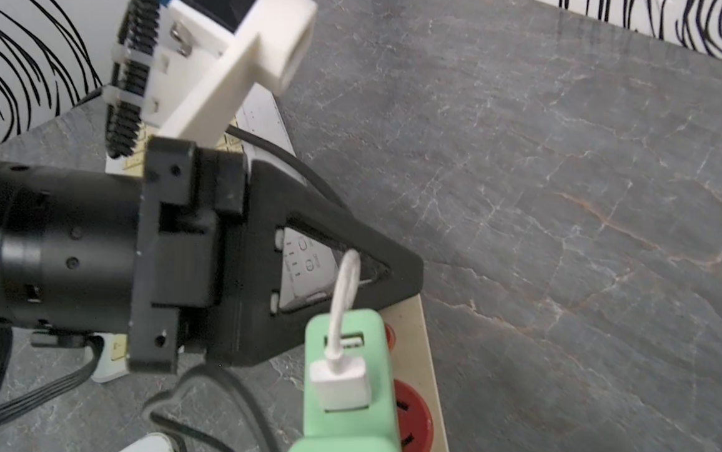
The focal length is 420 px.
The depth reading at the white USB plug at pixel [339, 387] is 10.4 centimeters.
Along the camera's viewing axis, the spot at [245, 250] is 13.7 centimeters out.
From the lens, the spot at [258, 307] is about 13.8 centimeters away.
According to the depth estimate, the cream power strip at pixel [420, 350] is 17.5 centimeters from the camera.
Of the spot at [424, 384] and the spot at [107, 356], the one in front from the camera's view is the spot at [424, 384].
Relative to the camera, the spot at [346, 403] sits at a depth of 10.8 centimeters.
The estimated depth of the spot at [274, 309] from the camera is 14.2 centimeters.
